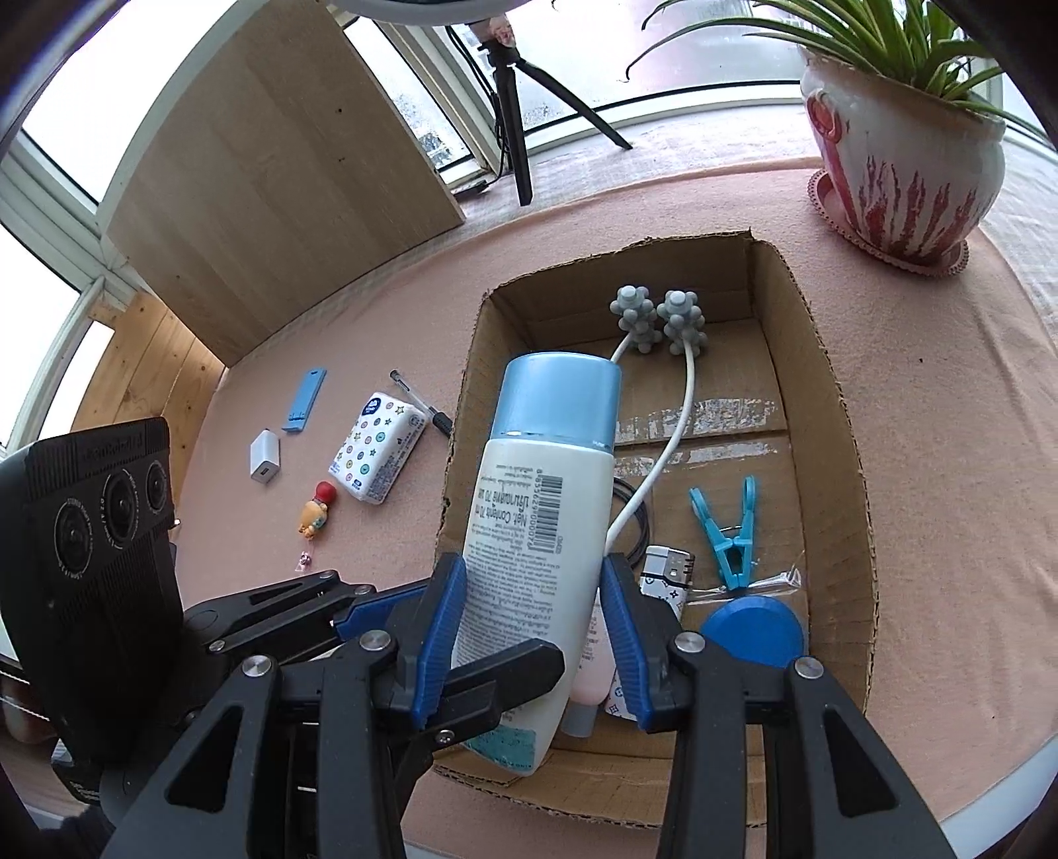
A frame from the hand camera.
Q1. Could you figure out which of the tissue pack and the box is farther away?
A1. The tissue pack sits farther back.

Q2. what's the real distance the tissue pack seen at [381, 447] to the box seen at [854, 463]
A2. That's roughly 27.2 cm.

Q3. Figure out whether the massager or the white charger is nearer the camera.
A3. The massager is closer to the camera.

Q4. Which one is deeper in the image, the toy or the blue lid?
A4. Probably the toy.

